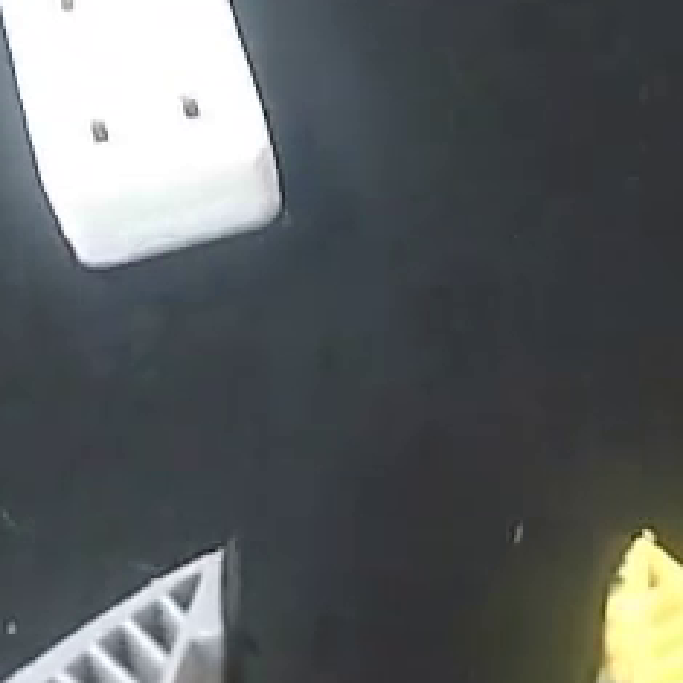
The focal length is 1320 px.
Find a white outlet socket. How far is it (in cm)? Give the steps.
Location: (138, 91)
Opposite edges: (20, 93), (239, 35)
Apparent span = sqrt((239 - 20)^2 + (93 - 35)^2) = 227 px
Physical span ≈ 2.9 cm
Depth = focal length * physical span / apparent span = 1320 * 2.9 / 227 = 16.9 cm
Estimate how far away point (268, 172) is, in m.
0.173
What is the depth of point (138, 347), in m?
0.180
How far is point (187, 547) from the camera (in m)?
0.169
